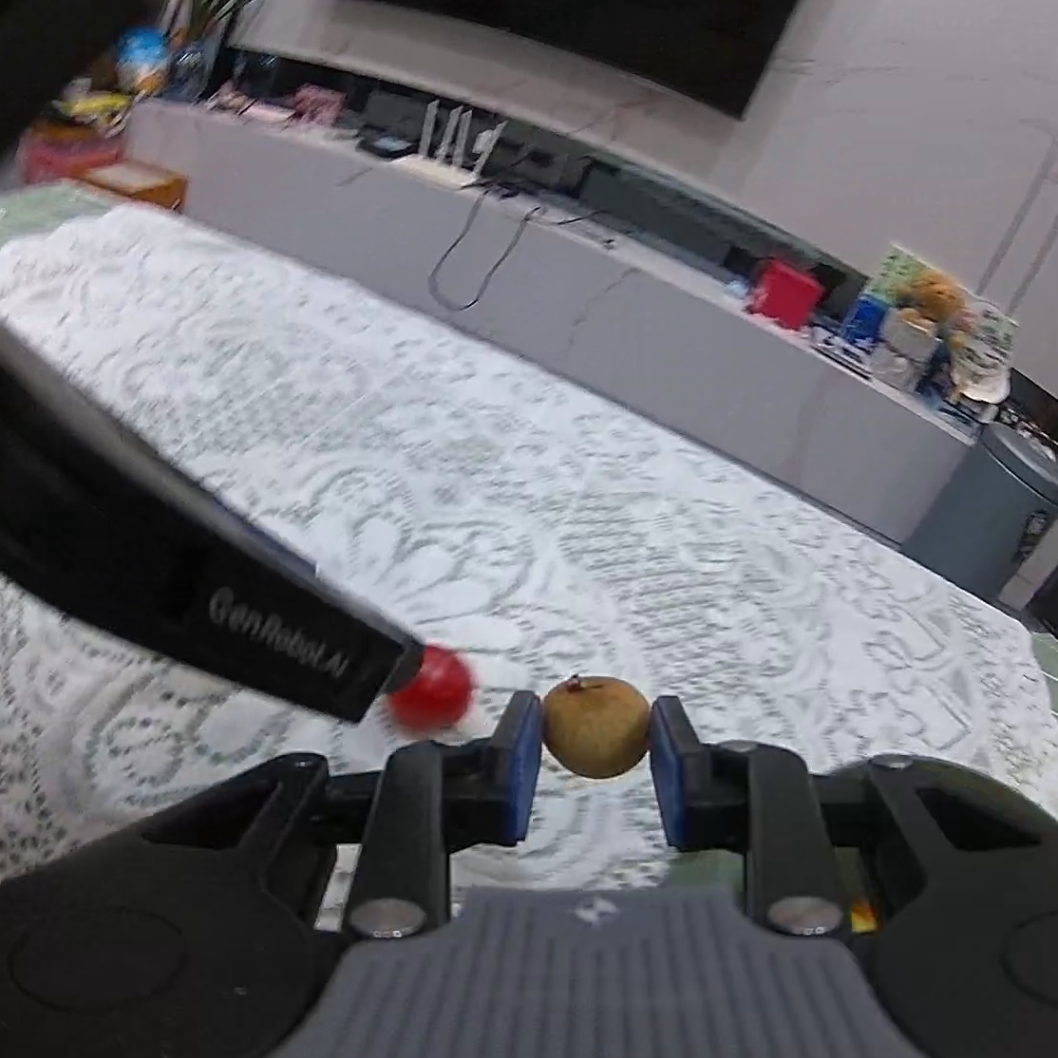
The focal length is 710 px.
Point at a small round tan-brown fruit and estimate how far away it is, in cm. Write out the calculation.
Position in the image: (595, 716)
Edge pixels: (596, 676), (596, 778)
Apparent size = 778 − 676 = 102 px
Actual size ≈ 2.3 cm
Depth = focal length × actual size / apparent size = 710 × 2.3 / 102 = 16.0 cm
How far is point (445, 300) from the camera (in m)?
1.557
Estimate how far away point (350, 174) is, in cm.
144.0
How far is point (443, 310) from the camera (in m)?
1.566
